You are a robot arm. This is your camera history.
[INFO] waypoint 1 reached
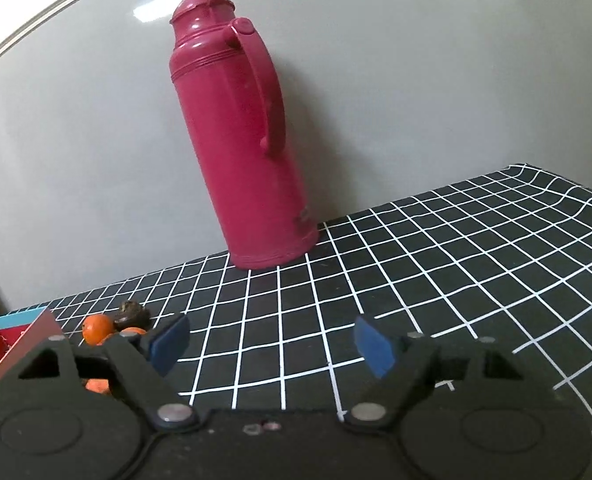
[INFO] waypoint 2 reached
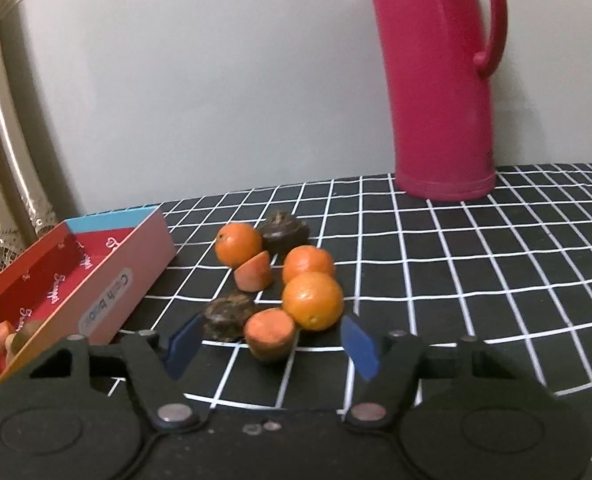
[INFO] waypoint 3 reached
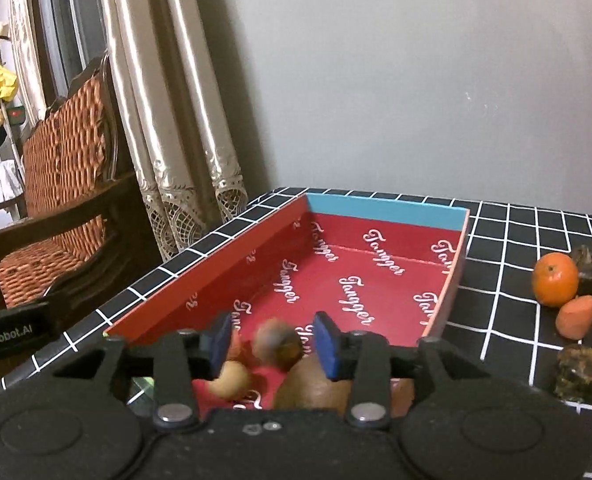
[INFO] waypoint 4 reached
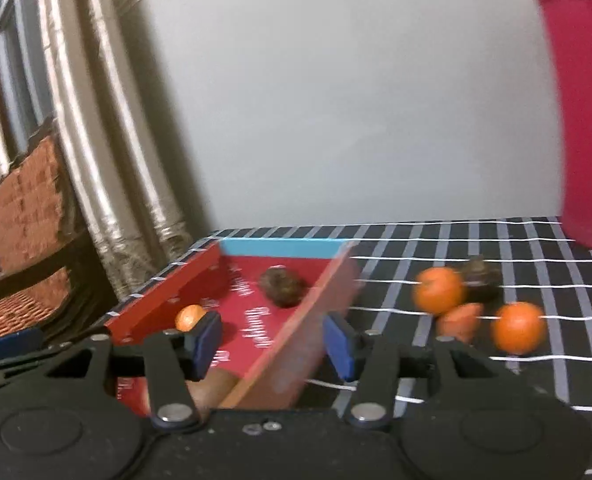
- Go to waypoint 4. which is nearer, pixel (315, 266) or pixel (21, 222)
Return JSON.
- {"value": "pixel (315, 266)"}
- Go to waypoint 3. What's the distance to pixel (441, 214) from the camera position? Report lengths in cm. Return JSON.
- {"value_cm": 25.4}
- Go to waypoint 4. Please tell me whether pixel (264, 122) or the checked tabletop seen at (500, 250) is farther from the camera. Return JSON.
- {"value": "pixel (264, 122)"}
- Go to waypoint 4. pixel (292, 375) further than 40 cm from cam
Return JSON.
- {"value": false}
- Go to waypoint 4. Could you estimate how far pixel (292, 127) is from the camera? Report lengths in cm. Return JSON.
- {"value_cm": 49.9}
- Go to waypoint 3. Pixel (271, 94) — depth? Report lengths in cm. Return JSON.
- {"value_cm": 54.3}
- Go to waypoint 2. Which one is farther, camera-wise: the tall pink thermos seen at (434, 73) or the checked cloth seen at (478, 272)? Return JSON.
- {"value": "tall pink thermos"}
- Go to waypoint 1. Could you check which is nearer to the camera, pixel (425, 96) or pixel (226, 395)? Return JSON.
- {"value": "pixel (226, 395)"}
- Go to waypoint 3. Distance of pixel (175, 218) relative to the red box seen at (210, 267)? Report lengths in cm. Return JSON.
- {"value_cm": 37.5}
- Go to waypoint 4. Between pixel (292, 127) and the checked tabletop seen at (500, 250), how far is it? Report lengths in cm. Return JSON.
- {"value_cm": 35.4}
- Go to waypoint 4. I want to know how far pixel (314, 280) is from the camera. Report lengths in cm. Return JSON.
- {"value_cm": 33.9}
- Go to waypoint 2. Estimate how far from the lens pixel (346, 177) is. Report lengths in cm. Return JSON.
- {"value_cm": 44.8}
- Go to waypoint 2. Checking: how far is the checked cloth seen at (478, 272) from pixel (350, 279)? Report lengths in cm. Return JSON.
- {"value_cm": 10.4}
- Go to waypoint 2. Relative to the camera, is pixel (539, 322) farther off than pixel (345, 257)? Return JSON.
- {"value": false}
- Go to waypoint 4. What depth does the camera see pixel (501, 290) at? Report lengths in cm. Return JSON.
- {"value_cm": 25.9}
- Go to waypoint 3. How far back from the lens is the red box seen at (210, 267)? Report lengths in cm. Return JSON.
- {"value_cm": 24.3}
